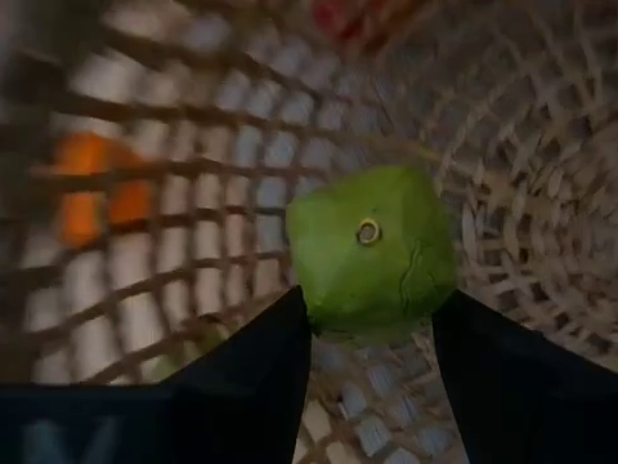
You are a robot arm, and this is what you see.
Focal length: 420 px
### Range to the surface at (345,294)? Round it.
9 centimetres

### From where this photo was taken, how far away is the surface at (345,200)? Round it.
9 centimetres

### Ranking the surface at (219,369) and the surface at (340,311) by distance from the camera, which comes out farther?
the surface at (340,311)

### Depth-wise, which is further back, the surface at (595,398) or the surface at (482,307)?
the surface at (482,307)

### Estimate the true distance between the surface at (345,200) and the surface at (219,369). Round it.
4 centimetres

